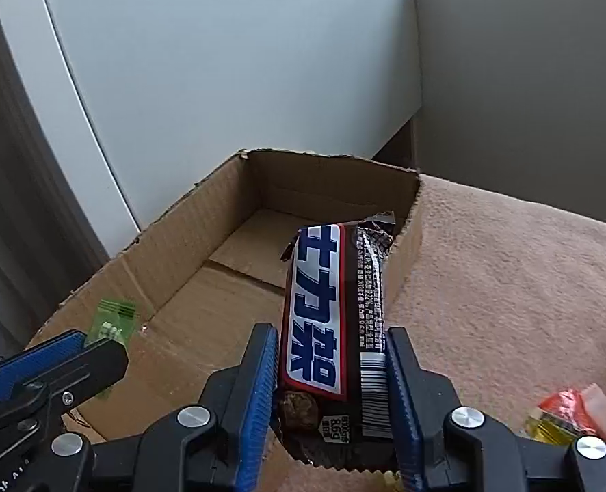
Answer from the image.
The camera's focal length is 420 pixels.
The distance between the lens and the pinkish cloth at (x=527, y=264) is 0.278 meters.
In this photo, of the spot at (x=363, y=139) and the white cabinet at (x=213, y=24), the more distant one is the spot at (x=363, y=139).
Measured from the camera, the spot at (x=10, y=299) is 0.374 meters away.
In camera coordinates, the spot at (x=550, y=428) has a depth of 0.172 meters.
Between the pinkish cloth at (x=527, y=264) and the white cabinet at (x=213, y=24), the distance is 0.338 meters.
